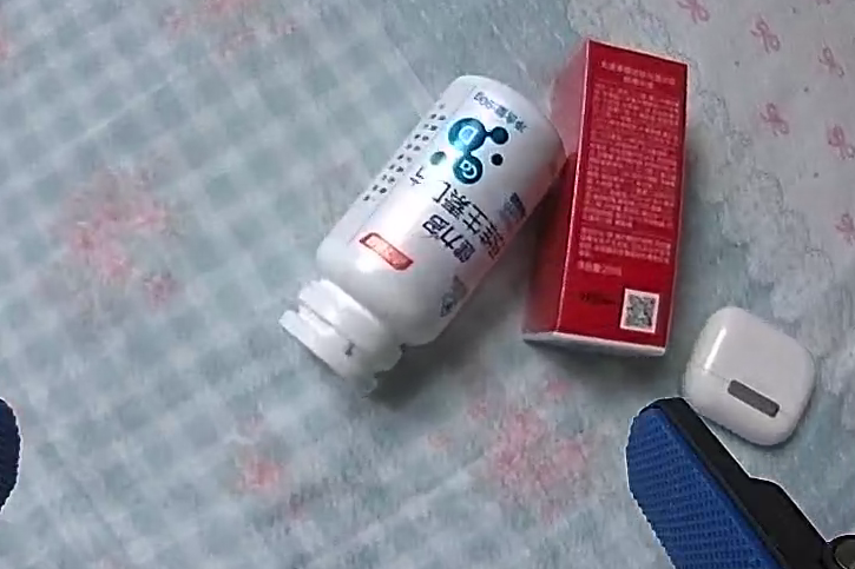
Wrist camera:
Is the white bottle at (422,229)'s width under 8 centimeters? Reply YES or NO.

YES

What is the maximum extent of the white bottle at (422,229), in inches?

about 4.2 inches

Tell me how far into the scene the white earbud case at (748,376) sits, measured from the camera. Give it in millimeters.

about 237 millimeters

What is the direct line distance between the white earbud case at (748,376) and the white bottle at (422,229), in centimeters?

about 14.4 centimeters

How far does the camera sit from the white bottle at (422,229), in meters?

about 0.220 meters

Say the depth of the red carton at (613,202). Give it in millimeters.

about 228 millimeters

